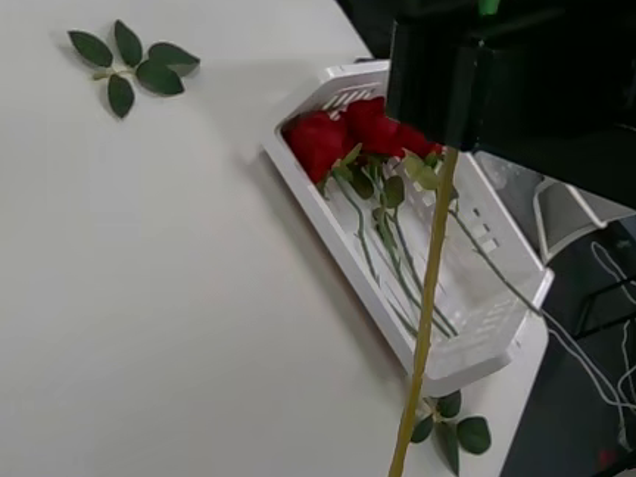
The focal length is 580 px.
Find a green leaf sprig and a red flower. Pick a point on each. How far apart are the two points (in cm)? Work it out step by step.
Green leaf sprig: at (162, 69), depth ≈ 60.0 cm
Red flower: at (317, 145), depth ≈ 63.0 cm
Offset in the image plane ≈ 17.6 cm
Depth offset = 63.0 − 60.0 = 3.0 cm
Distance = √(offset in the image plane² + depth offset²) = √(17.6² + 3.0²) = 17.9 cm
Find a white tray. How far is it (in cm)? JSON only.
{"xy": [489, 324], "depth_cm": 70.4}
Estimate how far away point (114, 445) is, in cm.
39.4
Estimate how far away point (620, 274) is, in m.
3.789
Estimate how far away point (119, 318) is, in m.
0.442
